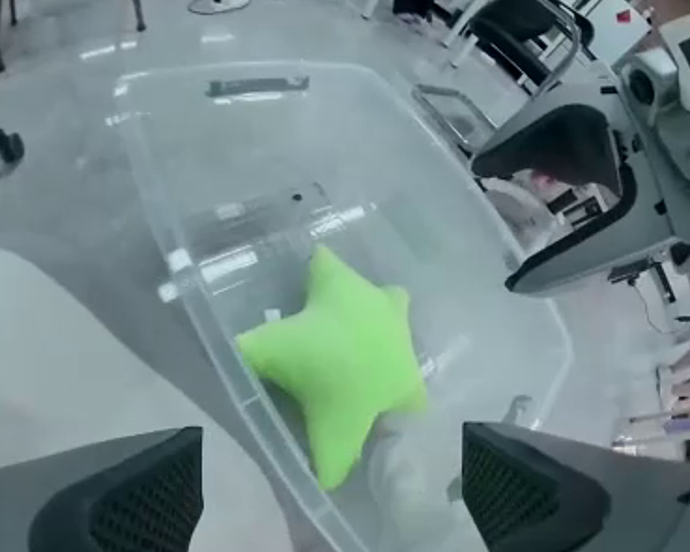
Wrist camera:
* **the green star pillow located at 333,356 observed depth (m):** 0.379
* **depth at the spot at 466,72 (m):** 1.863
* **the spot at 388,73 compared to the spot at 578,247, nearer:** spot at 578,247
